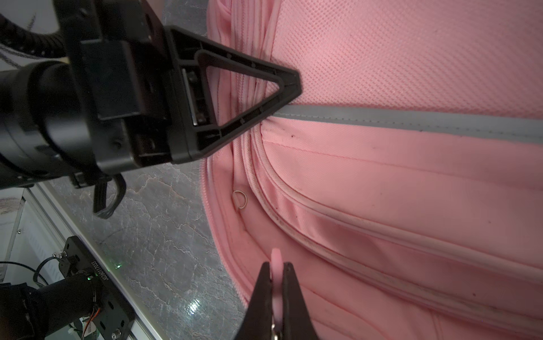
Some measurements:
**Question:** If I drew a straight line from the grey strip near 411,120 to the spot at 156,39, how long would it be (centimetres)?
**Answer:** Around 13.3 cm.

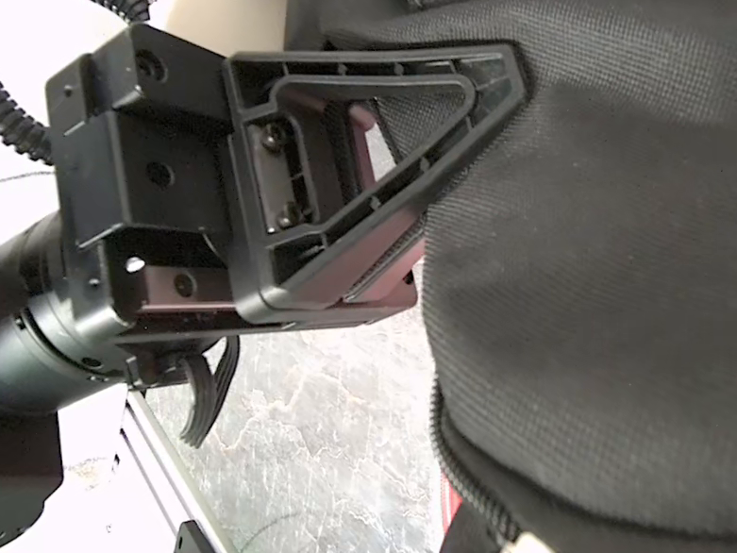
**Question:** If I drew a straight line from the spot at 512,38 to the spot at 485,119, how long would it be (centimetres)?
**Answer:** Around 1.9 cm.

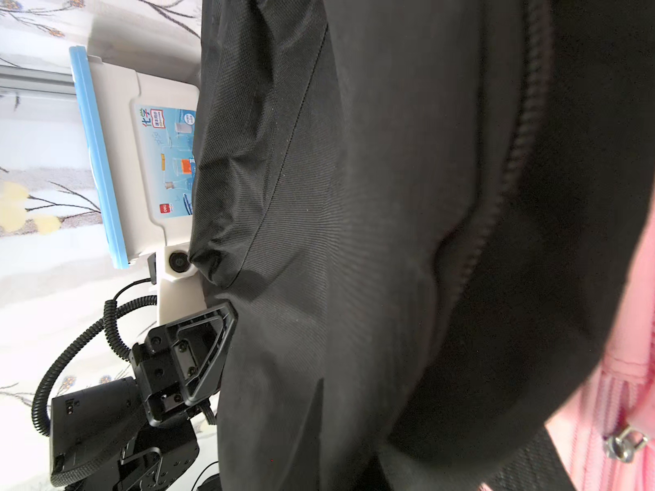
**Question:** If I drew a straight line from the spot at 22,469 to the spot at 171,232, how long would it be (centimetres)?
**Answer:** Around 60.4 cm.

